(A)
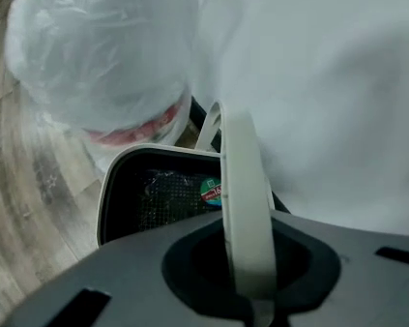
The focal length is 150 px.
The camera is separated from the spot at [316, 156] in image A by 216 mm.
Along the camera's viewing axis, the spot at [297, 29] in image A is 120 mm out.
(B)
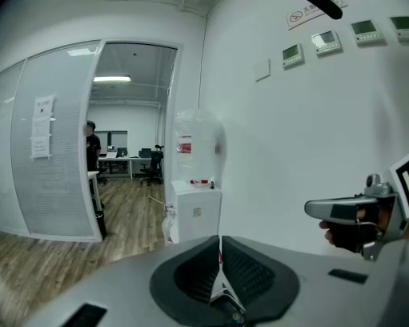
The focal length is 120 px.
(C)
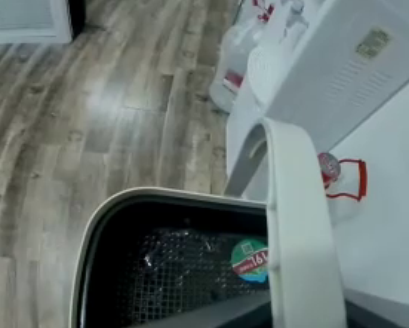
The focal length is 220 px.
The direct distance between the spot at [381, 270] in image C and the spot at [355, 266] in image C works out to 99 mm.
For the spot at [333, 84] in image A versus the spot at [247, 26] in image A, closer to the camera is the spot at [333, 84] in image A.
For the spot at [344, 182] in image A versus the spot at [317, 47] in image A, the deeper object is the spot at [344, 182] in image A.
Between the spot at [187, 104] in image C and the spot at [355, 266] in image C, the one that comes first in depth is the spot at [355, 266] in image C.
